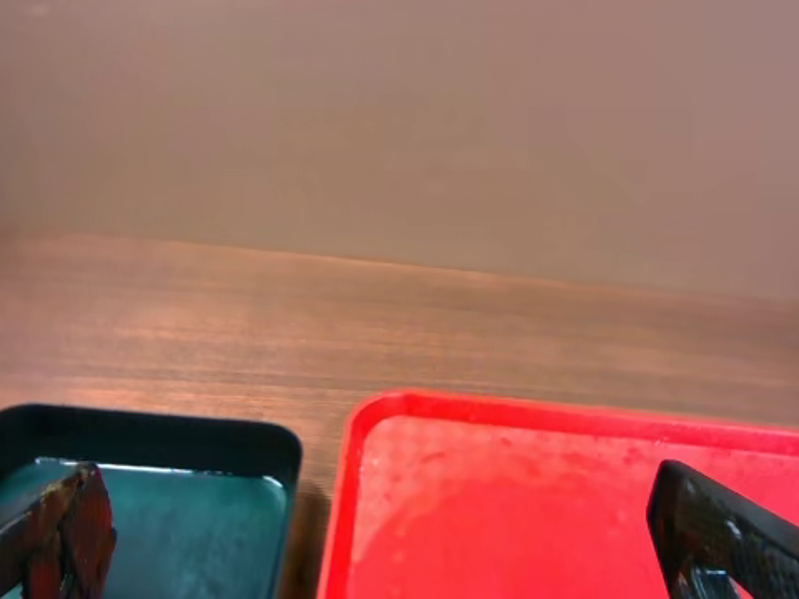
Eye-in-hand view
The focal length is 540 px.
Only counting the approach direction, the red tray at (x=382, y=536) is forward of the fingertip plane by 14.4 cm.
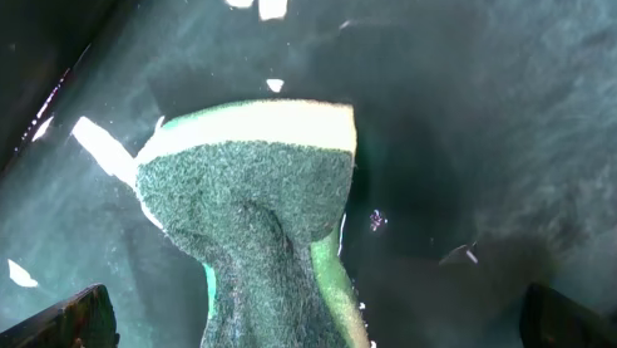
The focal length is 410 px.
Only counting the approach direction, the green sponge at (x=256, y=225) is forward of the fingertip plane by 1.2 cm.
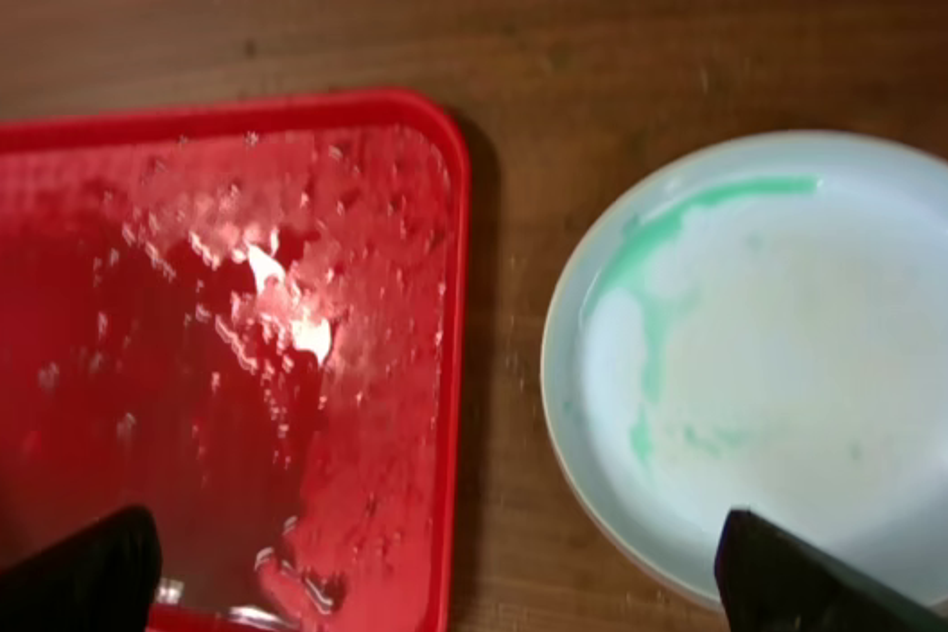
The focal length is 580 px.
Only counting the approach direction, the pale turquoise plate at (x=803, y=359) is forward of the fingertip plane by 13.9 cm.
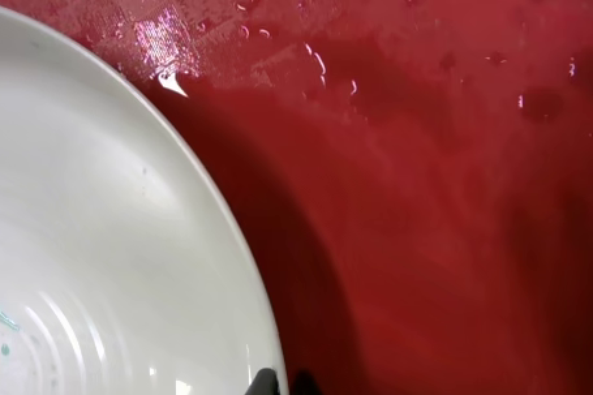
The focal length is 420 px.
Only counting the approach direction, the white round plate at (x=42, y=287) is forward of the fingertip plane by 2.3 cm.
